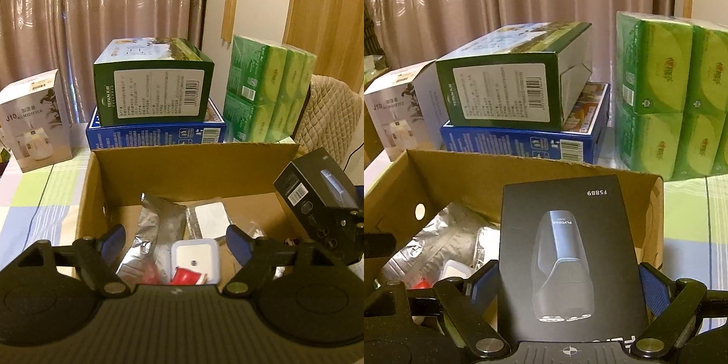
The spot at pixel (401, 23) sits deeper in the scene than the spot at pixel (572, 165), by 1.065 meters.
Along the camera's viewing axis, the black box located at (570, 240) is 0.136 meters out.
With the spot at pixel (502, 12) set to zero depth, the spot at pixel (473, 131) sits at -0.719 meters.
